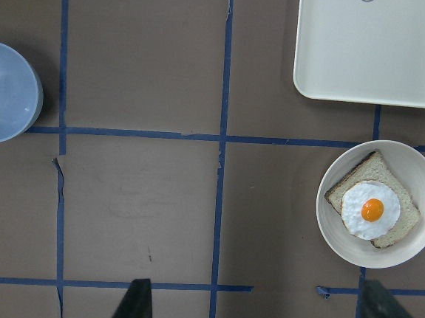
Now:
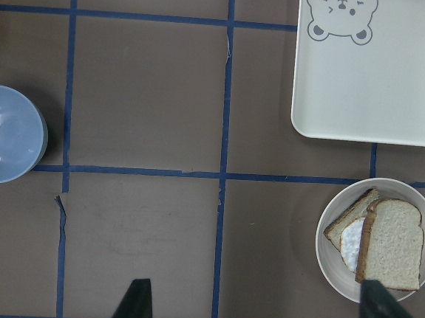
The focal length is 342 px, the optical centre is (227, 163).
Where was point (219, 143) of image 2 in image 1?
[219, 105]
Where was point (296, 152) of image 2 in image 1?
[298, 114]
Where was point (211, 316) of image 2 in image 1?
[211, 278]
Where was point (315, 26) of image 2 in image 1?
out of view
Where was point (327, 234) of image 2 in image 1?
[327, 198]
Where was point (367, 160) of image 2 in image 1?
[370, 122]
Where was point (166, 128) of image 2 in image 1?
[165, 88]
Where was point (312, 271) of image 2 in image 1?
[312, 235]
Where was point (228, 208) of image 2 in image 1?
[228, 171]
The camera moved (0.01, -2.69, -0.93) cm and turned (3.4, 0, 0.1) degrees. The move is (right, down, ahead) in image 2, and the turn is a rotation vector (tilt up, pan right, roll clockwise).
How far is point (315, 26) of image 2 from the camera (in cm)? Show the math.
In image 1: out of view, so can't triangulate
Depth ≈ 54.0 cm
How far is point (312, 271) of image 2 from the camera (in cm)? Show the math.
In image 1: (312, 235)
Lens distortion: small
With the camera's turn undone = (312, 235) rotated by (-3.4, 0, -0.1) degrees = (313, 256)
Parallax in y = 256 - 271 = -15 px
Pixels from centre = 256 - 163 = 93 px
Depth = (focal length · move down - pixels from centre · move ahead) / parallax = (342 · (-2.69) - 93 · (-0.93)) / (-15) = (-919.98 - (-86.49)) / (-15) = -833.49 / (-15) = 55.6 cm
